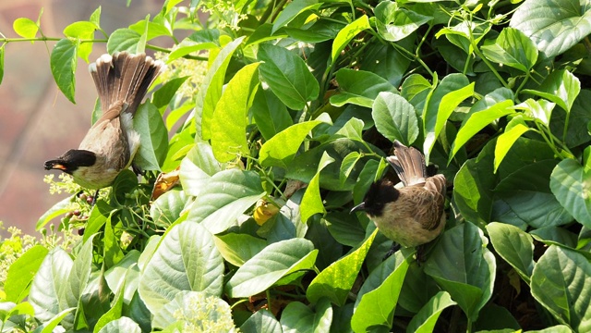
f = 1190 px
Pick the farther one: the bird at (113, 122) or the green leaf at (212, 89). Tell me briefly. The bird is the farther one.
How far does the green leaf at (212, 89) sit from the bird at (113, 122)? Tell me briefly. approx 0.476 m
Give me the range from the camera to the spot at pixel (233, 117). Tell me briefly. Roughly 1.091 m.
